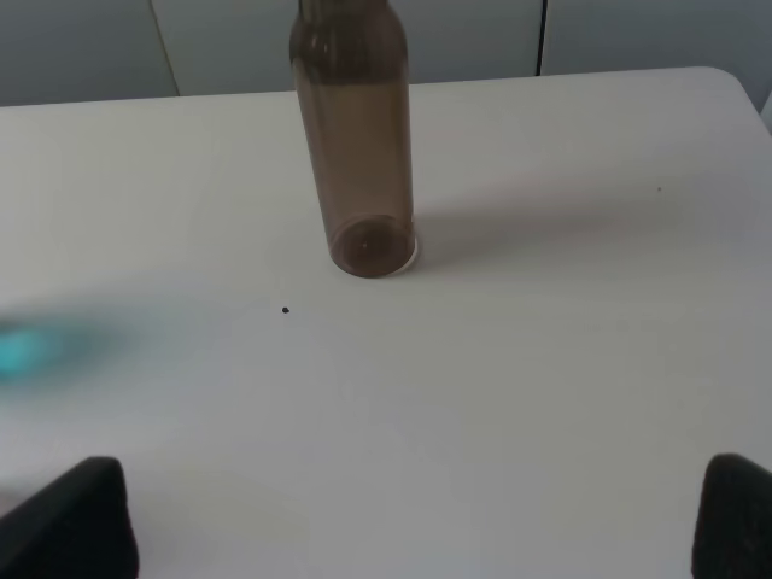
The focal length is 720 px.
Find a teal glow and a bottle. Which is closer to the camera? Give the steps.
Teal glow: at (30, 350), depth ≈ 47.8 cm
Bottle: at (352, 145), depth ≈ 40.5 cm
Compare the depths: 40.5 < 47.8
Closer to the camera: bottle
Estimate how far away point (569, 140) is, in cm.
57.4
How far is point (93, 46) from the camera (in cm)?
77.9
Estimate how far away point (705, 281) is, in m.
0.467
